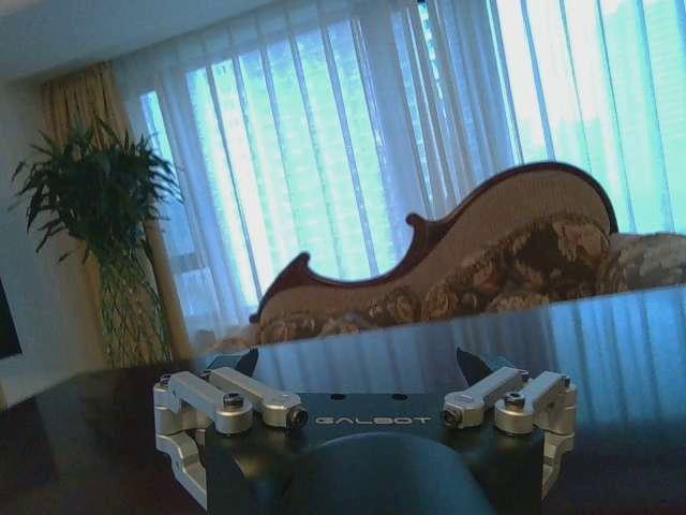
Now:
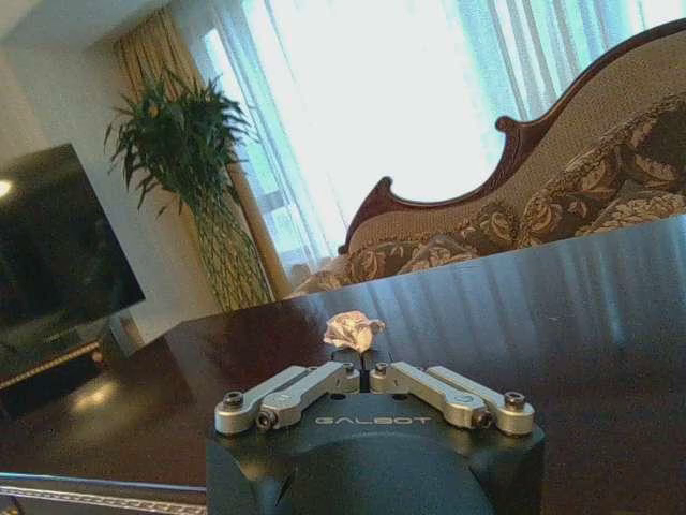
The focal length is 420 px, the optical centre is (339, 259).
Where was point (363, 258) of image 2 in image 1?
[275, 327]
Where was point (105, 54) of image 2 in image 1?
[30, 92]
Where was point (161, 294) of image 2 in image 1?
[41, 349]
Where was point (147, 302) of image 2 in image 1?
[22, 357]
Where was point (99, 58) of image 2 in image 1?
[22, 93]
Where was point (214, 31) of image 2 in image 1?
[154, 93]
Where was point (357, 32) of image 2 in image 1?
[292, 120]
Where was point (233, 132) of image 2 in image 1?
[157, 189]
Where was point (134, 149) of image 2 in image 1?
[45, 190]
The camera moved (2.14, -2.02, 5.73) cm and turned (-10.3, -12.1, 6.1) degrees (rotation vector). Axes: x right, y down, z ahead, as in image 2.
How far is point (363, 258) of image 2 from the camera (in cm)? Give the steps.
Match in image 1: (275, 327)
Lens distortion: small
Corrected for the turn = (275, 327) rotated by (10.3, 12.1, -6.1) degrees = (368, 252)
Parallax in y = 252 − 258 = -6 px, too small to triangulate
Estimated depth ≈ 179.8 cm
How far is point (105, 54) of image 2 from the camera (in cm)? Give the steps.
Match in image 1: (30, 92)
Lens distortion: small
Corrected for the turn = (30, 92) rotated by (10.3, 12.1, -6.1) degrees = (114, 55)
Parallax in x = 114 − 105 = 9 px, too small to triangulate
Estimated depth ≈ 274.3 cm
